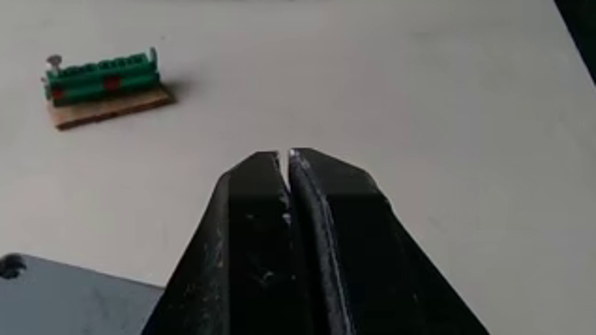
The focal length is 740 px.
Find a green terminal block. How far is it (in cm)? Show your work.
Pixel: (105, 79)
Edge pixels: (43, 82), (159, 73)
Apparent size = √((159 − 43)² + (82 − 73)²) = 116 px
Real size ≈ 4.8 cm
Depth = focal length × real size ÷ apparent size = 740 × 4.8 ÷ 116 = 30.6 cm
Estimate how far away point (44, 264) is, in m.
0.188
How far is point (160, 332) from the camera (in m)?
0.065
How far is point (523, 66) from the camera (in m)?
0.339
